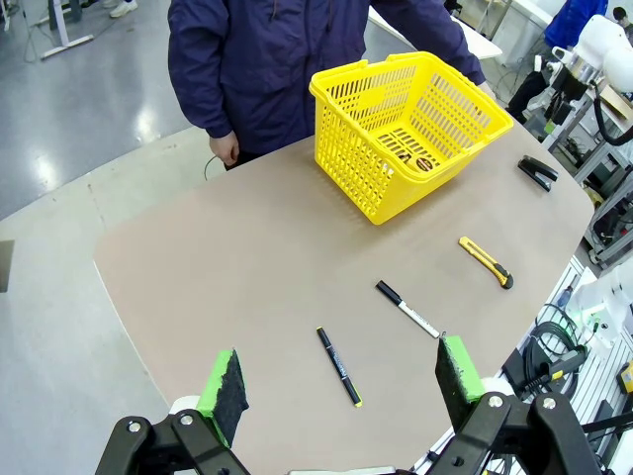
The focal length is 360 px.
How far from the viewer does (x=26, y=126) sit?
5.381 feet

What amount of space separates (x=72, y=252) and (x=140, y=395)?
75.0 centimetres

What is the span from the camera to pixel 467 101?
678mm

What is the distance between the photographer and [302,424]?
471 millimetres

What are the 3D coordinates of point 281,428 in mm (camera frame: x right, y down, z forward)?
(-58, 244, 461)

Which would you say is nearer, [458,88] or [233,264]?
[233,264]

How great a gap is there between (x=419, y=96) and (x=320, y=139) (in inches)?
12.02

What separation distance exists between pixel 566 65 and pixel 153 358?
0.975 m

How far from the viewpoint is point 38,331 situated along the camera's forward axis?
1.197 metres

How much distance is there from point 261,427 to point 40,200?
5.958ft

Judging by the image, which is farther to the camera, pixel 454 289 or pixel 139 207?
pixel 139 207

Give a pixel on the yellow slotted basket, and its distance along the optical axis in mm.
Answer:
(396, 129), 800 mm

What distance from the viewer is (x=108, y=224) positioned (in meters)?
1.502

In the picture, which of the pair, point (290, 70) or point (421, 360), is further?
point (290, 70)

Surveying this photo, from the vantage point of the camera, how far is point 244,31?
0.578 m

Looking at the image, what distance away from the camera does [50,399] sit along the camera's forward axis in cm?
109.2

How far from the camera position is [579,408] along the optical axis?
2.347 feet

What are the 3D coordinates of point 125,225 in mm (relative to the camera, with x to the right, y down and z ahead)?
(-340, -52, 551)
